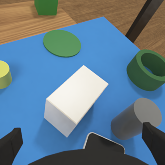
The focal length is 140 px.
1. How far left/right must the TCP travel to sit in line with the cylinder at (135, 119)?
A: right by 81 mm B: left by 81 mm
A
2. How far do I need to slide sideways to line up with the coaster at (61, 43)?
A: right by 48 mm B: left by 48 mm
B
3. How far ahead along the tool axis is the block at (73, 100) from the TCP?
A: 25 mm B: 37 mm C: 82 mm D: 55 mm
C
4. Find: distance between gripper tips and the roll of tape at (153, 65).
A: 348 mm B: 531 mm
A
5. Along the approach vector, what's the offset from the TCP to the coaster at (61, 43)?
A: 47 mm B: 85 mm C: 153 mm D: 275 mm
D
6. up or down, end-effector frame, gripper line to the coaster at (61, 43), how far
A: up by 77 mm B: down by 77 mm
A
